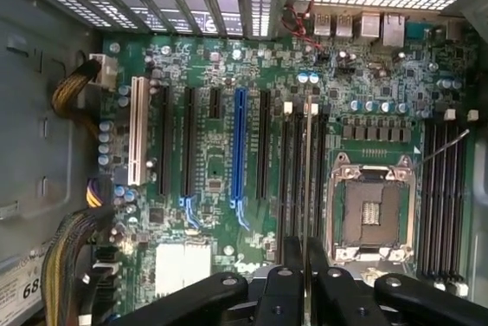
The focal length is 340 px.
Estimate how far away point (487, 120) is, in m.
0.284
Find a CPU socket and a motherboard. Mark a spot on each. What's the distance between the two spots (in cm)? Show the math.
CPU socket: pixel (371, 211), depth ≈ 29.3 cm
Motherboard: pixel (208, 182), depth ≈ 28.5 cm
Difference in the image plane ≈ 14.1 cm
Depth difference = 29.3 - 28.5 = 0.8 cm
Straight-line distance = √(difference in the image plane² + depth difference²) = √(14.1² + 0.8²) = 14.1 cm
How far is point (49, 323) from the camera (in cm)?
20.2
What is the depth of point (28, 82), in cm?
20.2
